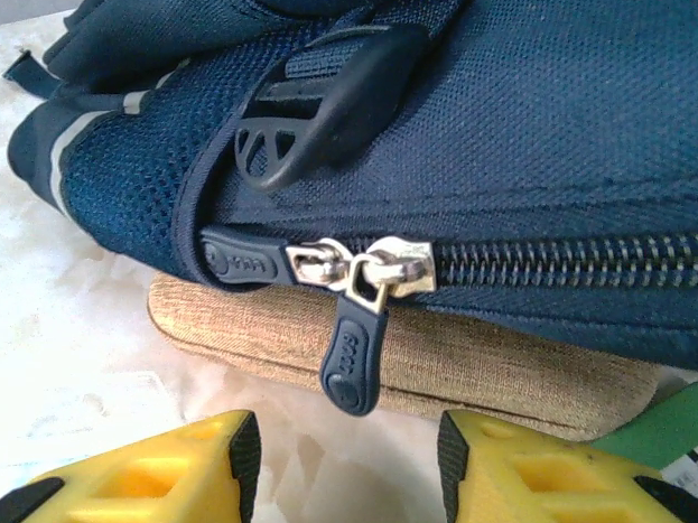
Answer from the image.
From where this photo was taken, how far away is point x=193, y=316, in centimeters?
13.2 centimeters

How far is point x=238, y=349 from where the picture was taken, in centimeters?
13.0 centimeters

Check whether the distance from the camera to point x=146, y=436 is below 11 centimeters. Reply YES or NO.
NO

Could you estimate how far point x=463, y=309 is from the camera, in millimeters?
73 millimeters

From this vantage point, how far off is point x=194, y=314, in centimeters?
13.2 centimeters

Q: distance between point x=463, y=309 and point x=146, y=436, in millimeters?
113 millimeters

